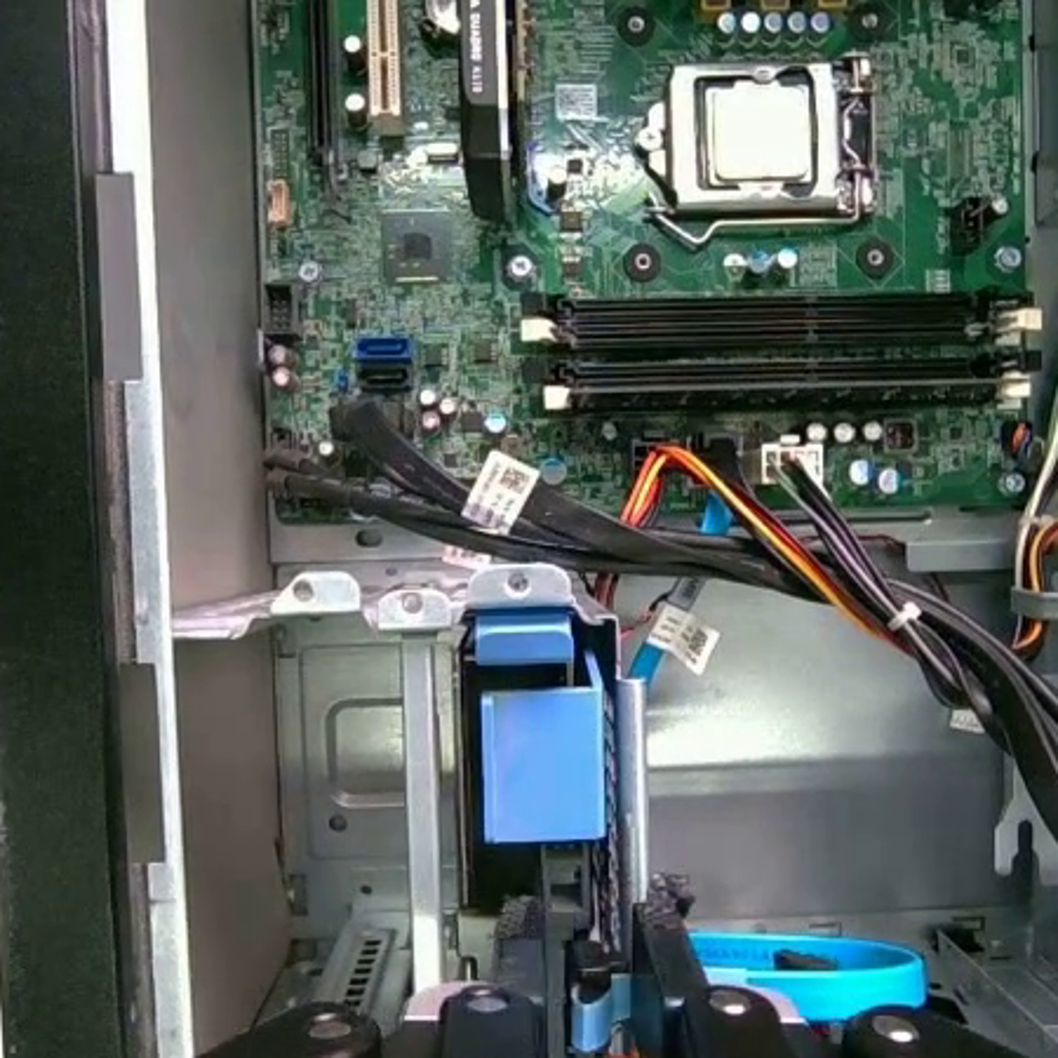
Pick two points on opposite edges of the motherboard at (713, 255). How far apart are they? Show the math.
Actual size ≈ 24.1 cm
Edges: (264, 255), (1023, 255)
Apparent size = 1023 − 264 = 759 px
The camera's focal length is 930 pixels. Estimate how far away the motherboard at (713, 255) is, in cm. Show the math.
Depth = focal length × actual size / apparent size = 930 × 24.1 / 759 = 29.5 cm
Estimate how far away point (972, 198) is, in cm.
28.9
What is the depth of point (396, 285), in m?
0.292
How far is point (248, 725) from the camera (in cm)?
27.5
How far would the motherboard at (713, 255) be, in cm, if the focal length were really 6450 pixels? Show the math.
Depth = focal length × actual size / apparent size = 6450 × 24.1 / 759 = 204.8 cm
